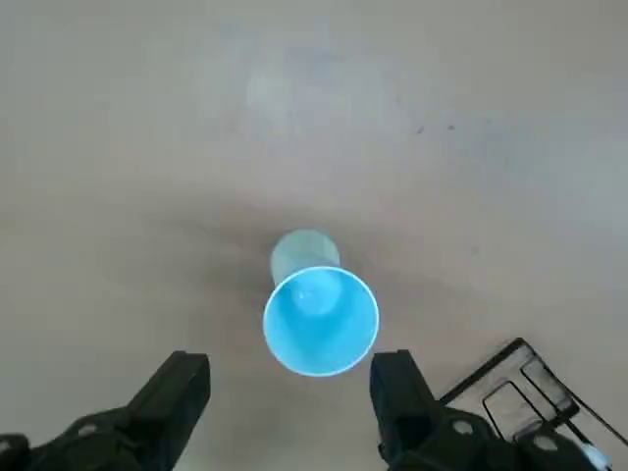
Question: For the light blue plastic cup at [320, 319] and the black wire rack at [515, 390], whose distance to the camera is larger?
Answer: The black wire rack

